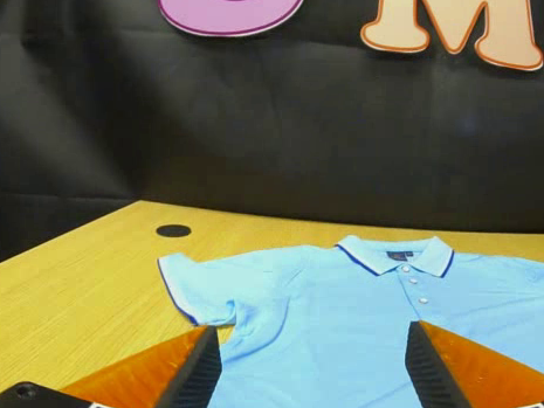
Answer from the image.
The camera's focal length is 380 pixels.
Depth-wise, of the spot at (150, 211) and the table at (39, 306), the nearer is the table at (39, 306).
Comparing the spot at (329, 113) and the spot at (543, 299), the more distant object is the spot at (329, 113).
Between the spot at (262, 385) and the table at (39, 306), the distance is twenty-four centimetres.
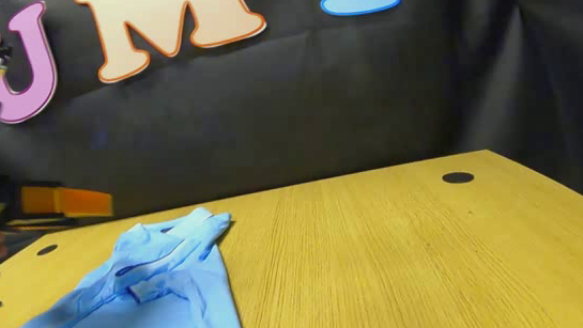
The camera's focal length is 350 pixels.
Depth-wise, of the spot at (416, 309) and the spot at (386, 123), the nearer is the spot at (416, 309).
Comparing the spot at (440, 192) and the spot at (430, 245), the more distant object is the spot at (440, 192).
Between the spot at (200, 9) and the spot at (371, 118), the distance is forty-two centimetres.
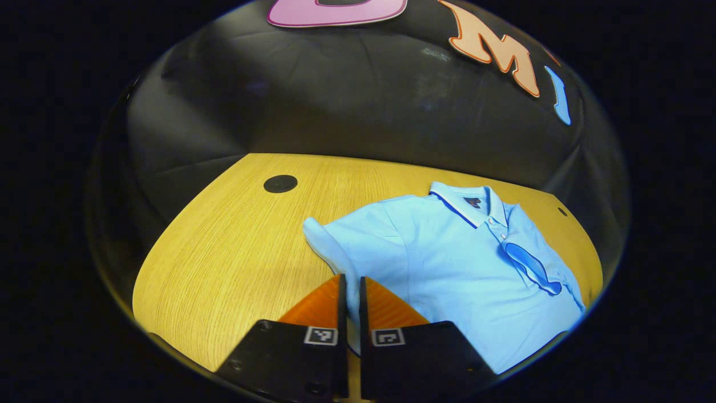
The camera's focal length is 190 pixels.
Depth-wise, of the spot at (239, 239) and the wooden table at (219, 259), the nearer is the wooden table at (219, 259).
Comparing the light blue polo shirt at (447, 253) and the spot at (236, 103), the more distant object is the spot at (236, 103).
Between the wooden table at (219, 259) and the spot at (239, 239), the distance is three centimetres.
